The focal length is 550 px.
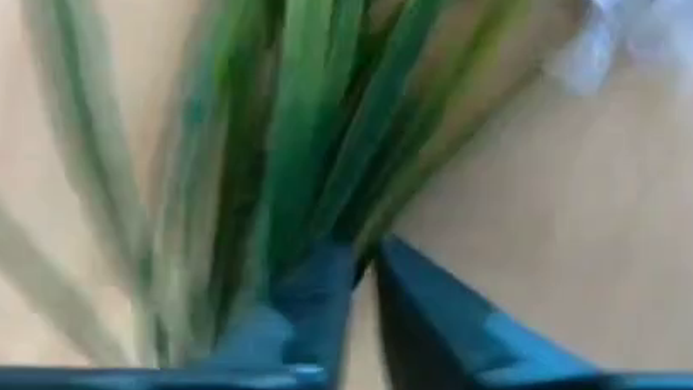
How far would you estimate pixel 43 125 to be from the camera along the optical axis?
0.121 m

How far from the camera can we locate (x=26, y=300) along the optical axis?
0.134m

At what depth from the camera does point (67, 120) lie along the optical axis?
120 millimetres

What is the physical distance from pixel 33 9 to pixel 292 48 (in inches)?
2.32

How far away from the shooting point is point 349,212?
116 mm

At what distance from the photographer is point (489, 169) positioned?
0.117 meters

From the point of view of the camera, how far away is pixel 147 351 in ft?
0.444

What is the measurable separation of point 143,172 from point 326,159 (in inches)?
1.69

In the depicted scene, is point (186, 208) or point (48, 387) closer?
point (48, 387)

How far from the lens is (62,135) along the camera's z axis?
0.398ft

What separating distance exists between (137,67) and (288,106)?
36mm

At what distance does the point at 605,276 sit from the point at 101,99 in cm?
11.7

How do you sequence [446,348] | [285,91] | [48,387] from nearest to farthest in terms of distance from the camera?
1. [48,387]
2. [446,348]
3. [285,91]

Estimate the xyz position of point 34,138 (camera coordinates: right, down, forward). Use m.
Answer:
(-0.072, -0.013, 0.122)

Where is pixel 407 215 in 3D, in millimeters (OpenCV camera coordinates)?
(13, 4, 121)

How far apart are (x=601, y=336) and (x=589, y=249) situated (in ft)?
0.068

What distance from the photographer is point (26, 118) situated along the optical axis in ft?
0.395

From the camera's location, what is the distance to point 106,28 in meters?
0.114

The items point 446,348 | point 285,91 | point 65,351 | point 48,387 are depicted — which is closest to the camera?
point 48,387

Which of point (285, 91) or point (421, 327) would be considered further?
point (285, 91)

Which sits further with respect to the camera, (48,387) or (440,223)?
(440,223)

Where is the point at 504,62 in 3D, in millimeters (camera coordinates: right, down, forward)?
(32, -27, 111)
